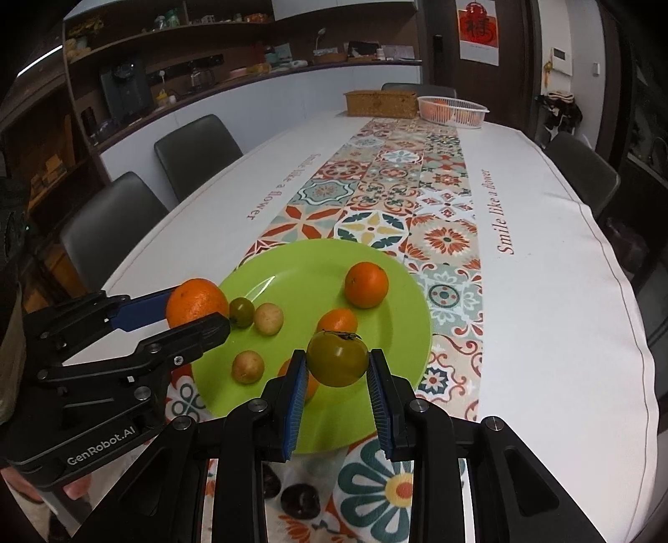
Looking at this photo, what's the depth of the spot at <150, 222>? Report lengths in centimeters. 68.3 cm
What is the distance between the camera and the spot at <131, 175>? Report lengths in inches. 23.8 in
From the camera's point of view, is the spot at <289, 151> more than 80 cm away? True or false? false
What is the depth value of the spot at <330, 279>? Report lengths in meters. 0.267 m
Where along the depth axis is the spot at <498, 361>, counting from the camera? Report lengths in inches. 7.5 in
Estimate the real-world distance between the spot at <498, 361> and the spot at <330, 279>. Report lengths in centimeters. 18.5 cm
